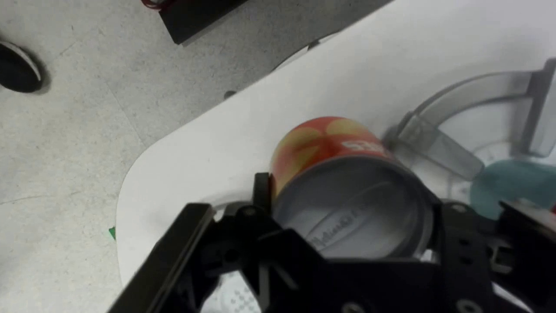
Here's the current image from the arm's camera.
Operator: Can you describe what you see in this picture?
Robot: My black gripper is holding a can over a white table, with some clear and teal plastic items to the right and a pale speckled floor beyond the table.
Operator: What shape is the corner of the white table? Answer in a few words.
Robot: Rounded
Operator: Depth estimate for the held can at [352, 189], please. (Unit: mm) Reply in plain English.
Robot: Roughly 132 mm.
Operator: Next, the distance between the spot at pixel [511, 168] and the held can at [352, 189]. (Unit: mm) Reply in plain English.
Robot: I get 92 mm.
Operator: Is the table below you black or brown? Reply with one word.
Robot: White
